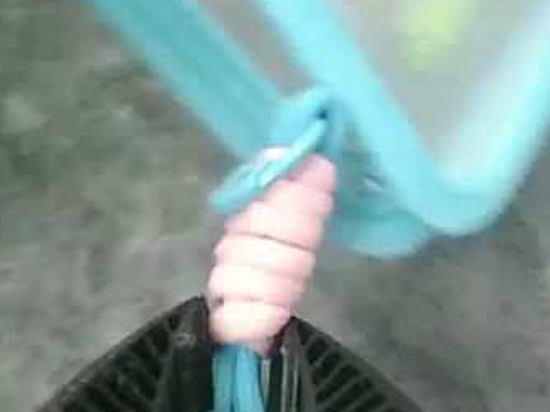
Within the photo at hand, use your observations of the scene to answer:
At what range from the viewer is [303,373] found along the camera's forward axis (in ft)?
0.370

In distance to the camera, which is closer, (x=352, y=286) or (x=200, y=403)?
(x=200, y=403)

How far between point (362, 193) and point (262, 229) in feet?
0.110

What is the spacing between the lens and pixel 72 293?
199 mm

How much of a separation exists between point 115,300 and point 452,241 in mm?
100

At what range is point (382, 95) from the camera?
128mm

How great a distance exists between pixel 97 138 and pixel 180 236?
1.40 inches

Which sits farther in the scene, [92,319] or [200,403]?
[92,319]

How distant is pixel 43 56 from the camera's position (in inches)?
8.09

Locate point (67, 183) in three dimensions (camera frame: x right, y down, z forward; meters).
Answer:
(-0.056, -0.006, 0.203)

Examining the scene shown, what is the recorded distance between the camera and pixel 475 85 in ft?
0.583

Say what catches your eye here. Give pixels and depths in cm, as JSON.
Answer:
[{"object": "slider", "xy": [285, 141], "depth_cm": 12.3}]

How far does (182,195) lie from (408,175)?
0.292 feet

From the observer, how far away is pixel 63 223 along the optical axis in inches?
7.92

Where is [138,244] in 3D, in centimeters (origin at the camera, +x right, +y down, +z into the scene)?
(-3.8, 1.1, 20.4)

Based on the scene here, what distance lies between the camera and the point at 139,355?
114 millimetres

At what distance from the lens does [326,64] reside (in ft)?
0.401

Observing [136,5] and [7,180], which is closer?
[136,5]
